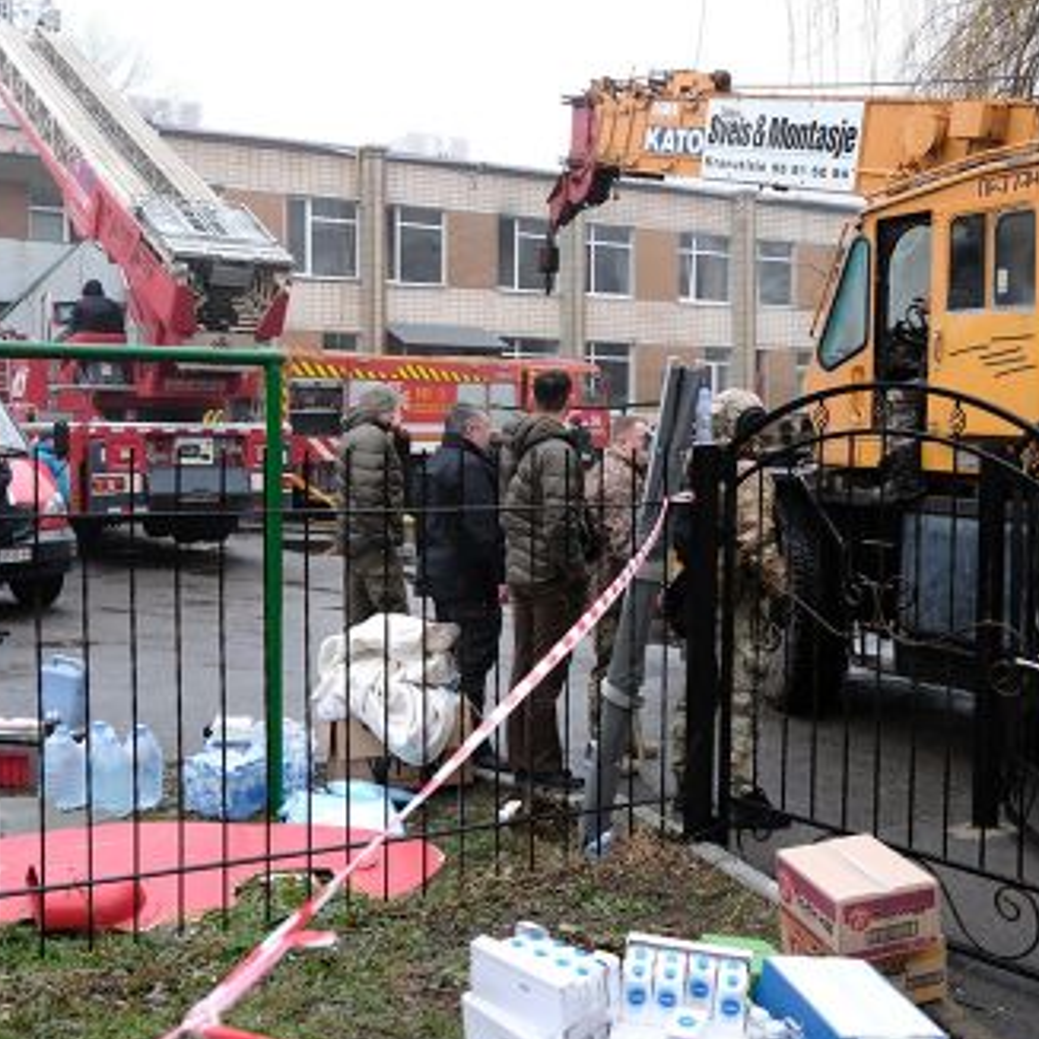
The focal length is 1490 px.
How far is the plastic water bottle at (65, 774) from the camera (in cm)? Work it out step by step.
Edges: (62, 726), (62, 812)
True size ~ 36.0 cm
Apparent size = 812 - 726 = 86 px
Depth = focal length * true size / apparent size = 1490 * 36.0 / 86 = 623.7 cm
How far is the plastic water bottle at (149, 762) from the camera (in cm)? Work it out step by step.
Edges: (144, 724), (149, 810)
True size ~ 37.3 cm
Apparent size = sqrt((149 - 144)**2 + (810 - 724)**2) = 86 px
Depth = focal length * true size / apparent size = 1490 * 37.3 / 86 = 646.2 cm
